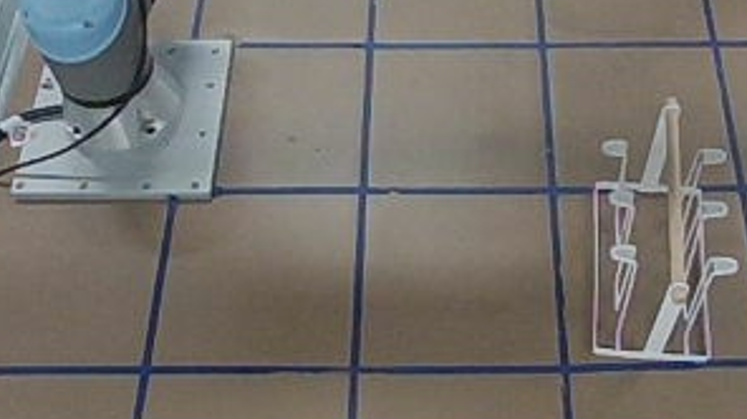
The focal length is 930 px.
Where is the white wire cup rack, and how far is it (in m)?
(649, 263), 1.118 m
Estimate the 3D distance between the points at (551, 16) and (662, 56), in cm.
16.6
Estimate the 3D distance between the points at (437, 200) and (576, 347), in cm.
25.7
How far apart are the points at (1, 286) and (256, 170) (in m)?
0.33
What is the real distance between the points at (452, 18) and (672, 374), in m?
0.59
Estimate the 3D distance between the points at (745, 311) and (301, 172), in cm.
57.2
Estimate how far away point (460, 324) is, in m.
1.09
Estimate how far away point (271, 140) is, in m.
1.22
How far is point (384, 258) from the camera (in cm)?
113.0
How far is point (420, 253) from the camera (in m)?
1.14
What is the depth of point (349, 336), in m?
1.08
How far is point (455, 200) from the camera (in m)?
1.18
